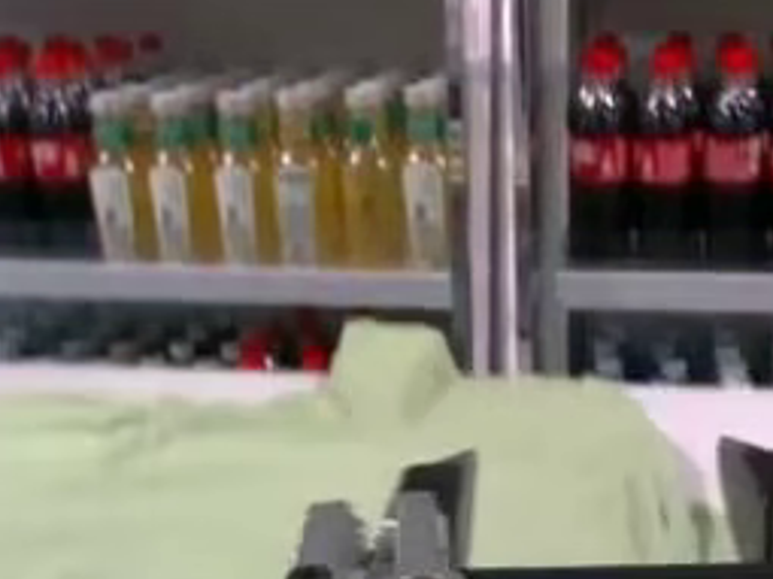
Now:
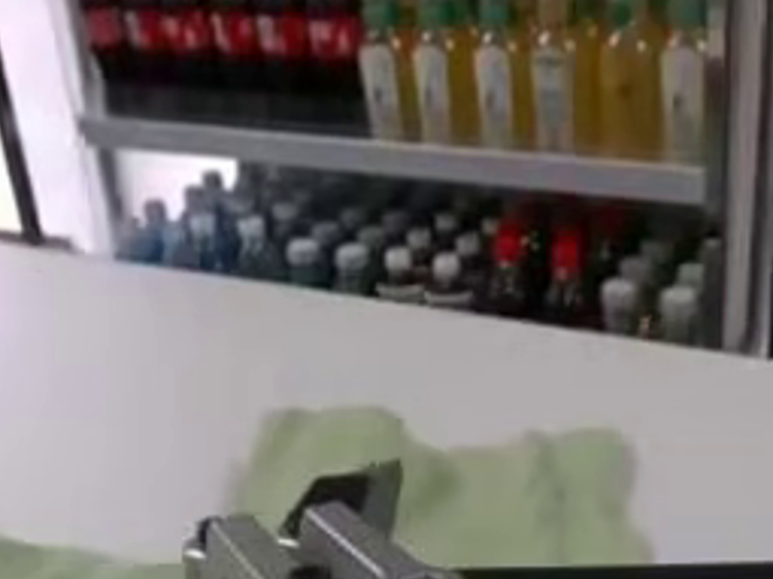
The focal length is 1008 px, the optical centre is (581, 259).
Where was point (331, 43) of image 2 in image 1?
[58, 165]
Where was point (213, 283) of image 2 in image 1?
out of view
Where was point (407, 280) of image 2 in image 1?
hidden
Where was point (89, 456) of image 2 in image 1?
out of view
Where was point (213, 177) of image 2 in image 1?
out of view
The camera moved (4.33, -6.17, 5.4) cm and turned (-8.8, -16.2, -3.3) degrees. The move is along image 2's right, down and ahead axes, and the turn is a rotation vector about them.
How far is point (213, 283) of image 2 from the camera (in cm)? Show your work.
Match in image 1: out of view, so can't triangulate
Depth by eye ≈ 61.8 cm
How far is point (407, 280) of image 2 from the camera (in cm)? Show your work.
Match in image 1: hidden, so can't triangulate
Depth by eye ≈ 123.9 cm
